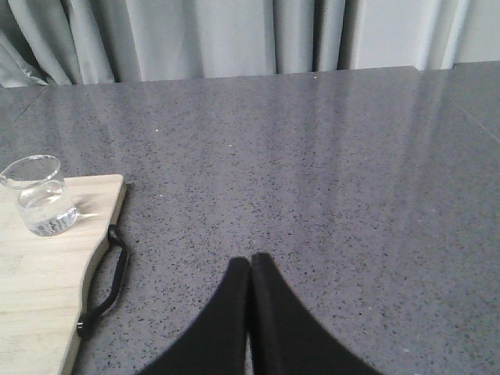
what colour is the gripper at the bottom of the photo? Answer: it's black.
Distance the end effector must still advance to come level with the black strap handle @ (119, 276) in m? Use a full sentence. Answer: The approach-axis offset between the TCP and the black strap handle @ (119, 276) is 0.179 metres.
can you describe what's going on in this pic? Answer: a dark, speckled surface fills most of the view, with pale panels or curtains along the back. on the left there's a light wooden board with a clear glass container on it and a black strap-like handle at its edge. a dark pointed gripper pokes in from the bottom.
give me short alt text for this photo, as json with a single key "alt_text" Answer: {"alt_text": "a clear glass container on a pale wooden board at the left of a mostly empty speckled surface, with a gripper in the foreground"}
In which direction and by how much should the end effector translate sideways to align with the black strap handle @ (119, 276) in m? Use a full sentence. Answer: The side-to-side move that centers the gripper on the black strap handle @ (119, 276) is 0.111 metres left.
